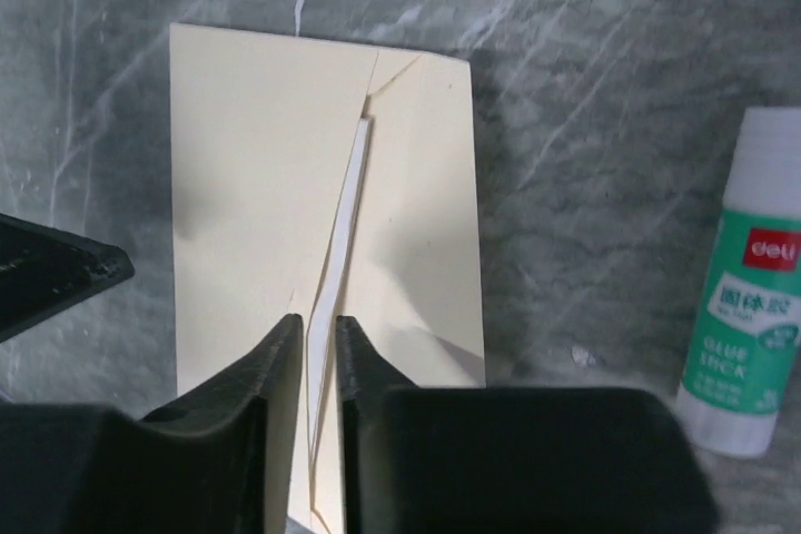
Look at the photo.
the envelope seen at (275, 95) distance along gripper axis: 0.080m
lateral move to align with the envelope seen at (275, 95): 0.018m to the left
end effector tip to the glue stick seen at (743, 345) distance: 0.106m
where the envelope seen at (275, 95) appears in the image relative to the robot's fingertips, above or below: above
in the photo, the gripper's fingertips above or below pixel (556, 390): above
